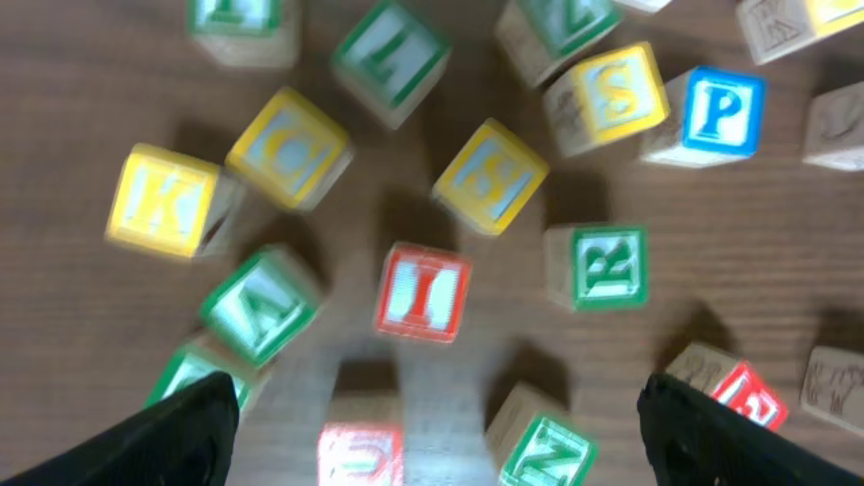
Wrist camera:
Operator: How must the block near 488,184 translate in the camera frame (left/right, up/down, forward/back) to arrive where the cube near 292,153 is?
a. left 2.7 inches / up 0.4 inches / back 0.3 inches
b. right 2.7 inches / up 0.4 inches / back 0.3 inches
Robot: a
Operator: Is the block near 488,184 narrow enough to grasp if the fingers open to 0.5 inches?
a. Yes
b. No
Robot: b
